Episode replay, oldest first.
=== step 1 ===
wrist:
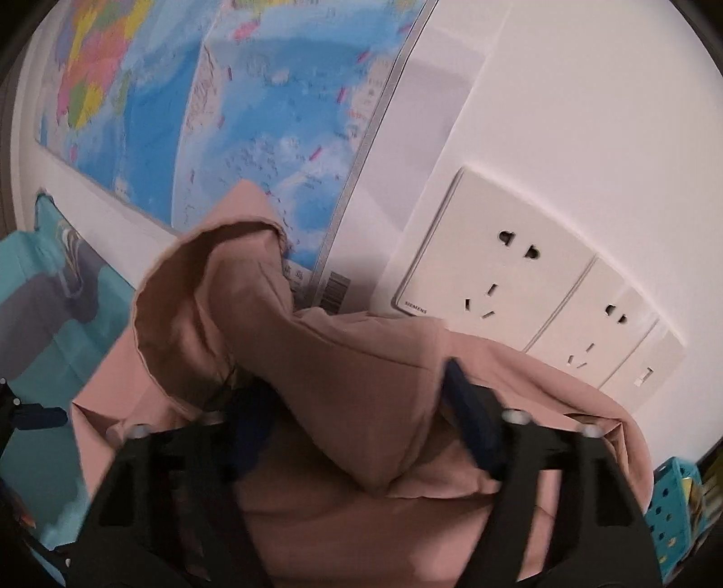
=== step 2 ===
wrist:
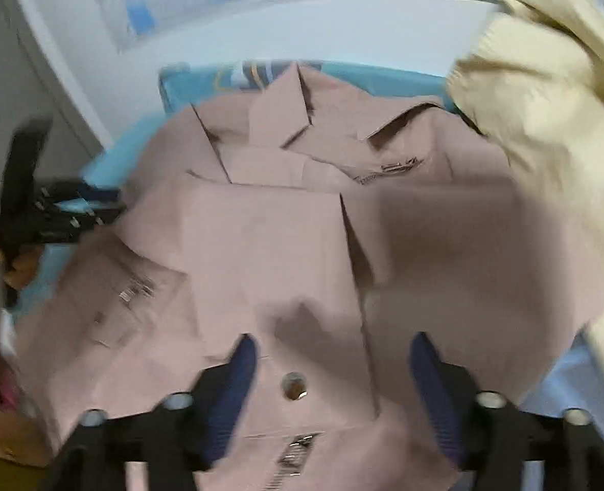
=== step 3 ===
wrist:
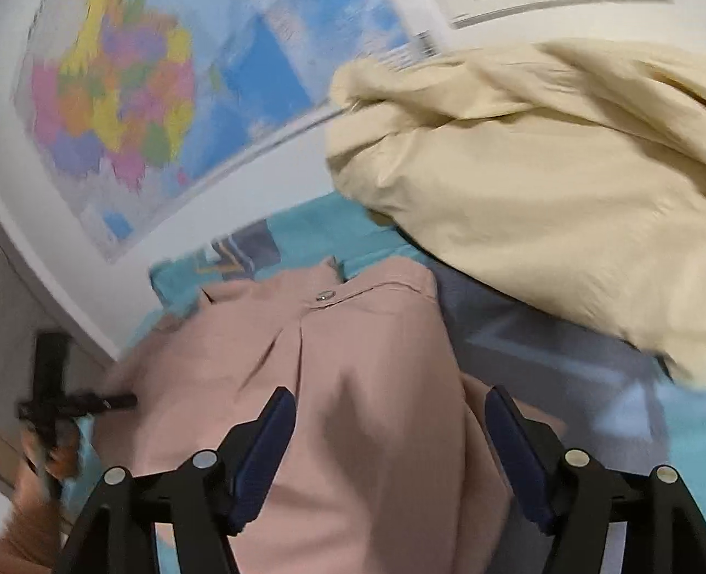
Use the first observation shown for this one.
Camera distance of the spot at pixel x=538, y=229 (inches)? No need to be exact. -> Depth: 5 inches.
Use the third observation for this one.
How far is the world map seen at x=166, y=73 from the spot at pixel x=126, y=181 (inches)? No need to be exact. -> I get 11 inches.
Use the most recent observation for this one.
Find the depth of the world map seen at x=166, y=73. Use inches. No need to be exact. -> About 15 inches from the camera.
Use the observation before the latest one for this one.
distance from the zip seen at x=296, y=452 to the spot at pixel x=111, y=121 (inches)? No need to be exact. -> 55 inches
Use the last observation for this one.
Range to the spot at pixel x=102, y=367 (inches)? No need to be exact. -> Maybe 51 inches.
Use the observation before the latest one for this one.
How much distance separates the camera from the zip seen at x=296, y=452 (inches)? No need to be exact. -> Roughly 6 inches.
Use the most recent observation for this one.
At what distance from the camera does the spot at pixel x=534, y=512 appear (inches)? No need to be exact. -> It's about 2 inches away.
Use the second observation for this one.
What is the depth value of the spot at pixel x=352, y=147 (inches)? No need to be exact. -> The camera is 11 inches from the spot at pixel x=352, y=147.
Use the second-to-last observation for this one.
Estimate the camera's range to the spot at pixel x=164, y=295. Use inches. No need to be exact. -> Roughly 10 inches from the viewpoint.
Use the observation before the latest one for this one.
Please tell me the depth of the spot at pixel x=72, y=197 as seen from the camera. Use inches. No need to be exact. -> The depth is 11 inches.
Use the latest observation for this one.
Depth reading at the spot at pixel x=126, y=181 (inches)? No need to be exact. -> About 22 inches.
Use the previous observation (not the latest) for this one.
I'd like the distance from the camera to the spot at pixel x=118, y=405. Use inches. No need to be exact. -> The spot at pixel x=118, y=405 sits about 8 inches away.
